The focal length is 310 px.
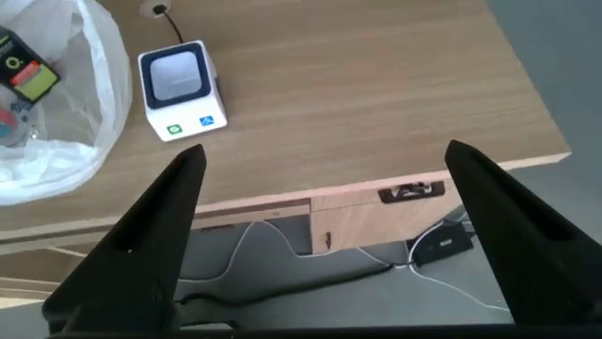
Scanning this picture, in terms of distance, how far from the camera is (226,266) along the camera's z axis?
1056 mm

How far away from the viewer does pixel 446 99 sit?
471 mm

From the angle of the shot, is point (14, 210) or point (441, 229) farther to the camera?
point (441, 229)

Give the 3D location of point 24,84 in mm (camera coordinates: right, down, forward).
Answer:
(-410, -125, 457)

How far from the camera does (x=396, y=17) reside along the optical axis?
1.751 ft

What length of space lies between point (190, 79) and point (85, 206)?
215mm

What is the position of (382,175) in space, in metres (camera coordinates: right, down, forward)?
(0.112, 0.010, 0.420)

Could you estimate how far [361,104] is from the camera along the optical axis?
1.525 feet

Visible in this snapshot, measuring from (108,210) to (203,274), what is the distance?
0.72 metres

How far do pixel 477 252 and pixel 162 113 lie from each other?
113.1 cm

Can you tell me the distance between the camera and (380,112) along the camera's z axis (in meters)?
0.46

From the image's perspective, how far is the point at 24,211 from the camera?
39.9 cm

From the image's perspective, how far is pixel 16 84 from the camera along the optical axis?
0.45 m

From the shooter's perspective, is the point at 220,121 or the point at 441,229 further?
the point at 441,229

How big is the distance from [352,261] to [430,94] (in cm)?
73.7

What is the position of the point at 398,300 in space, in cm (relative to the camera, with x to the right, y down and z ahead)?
(33.1, 44.5, 103.0)

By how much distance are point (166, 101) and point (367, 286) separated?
0.90 meters

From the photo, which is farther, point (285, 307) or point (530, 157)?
point (285, 307)

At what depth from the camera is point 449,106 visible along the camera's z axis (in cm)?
46.5

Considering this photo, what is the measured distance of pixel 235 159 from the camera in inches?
16.84

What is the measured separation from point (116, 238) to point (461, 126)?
1.562 ft
